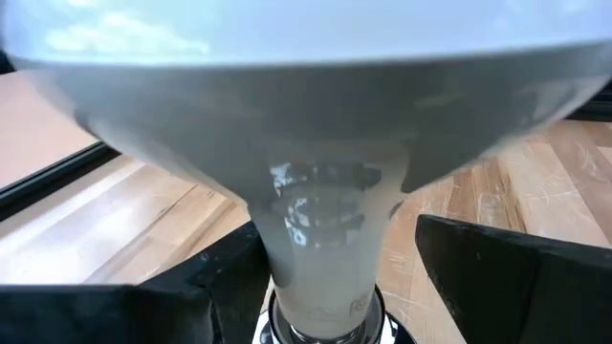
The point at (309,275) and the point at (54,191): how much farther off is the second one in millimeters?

239 mm

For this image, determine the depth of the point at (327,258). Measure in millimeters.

74 mm

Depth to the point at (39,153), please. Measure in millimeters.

404 mm

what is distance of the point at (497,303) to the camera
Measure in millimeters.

71 mm

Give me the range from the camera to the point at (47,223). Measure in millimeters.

275 mm

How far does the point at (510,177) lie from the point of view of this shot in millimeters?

299 mm

